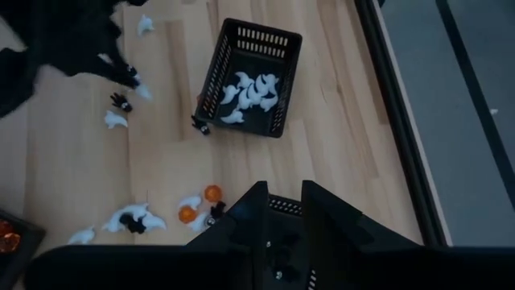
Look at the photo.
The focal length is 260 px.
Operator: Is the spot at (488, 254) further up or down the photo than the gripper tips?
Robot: down
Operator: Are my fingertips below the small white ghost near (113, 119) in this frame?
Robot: yes
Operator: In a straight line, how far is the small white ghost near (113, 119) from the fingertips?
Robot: 0.347 meters
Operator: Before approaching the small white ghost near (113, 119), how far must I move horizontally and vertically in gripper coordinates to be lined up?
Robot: left: 0.217 meters, down: 0.041 meters
